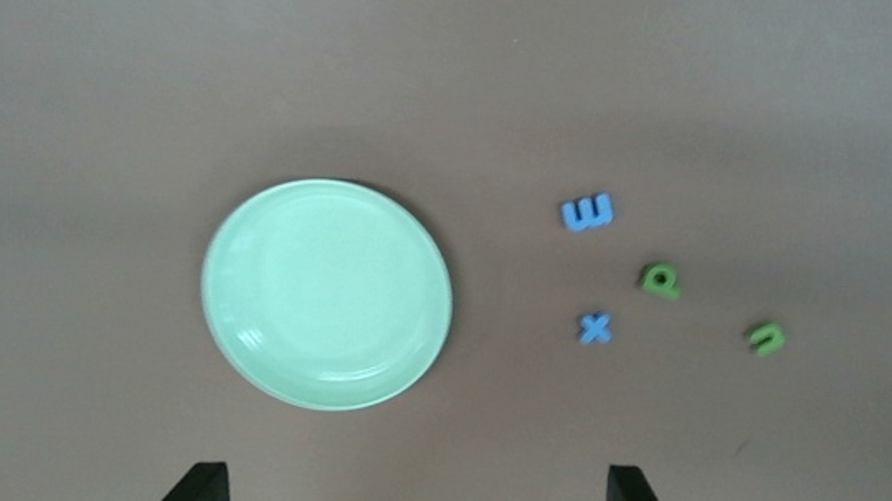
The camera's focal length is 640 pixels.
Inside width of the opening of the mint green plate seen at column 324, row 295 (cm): 19cm
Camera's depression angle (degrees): 72°
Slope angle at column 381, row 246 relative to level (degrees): 2°
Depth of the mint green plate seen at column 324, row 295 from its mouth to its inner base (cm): 2cm
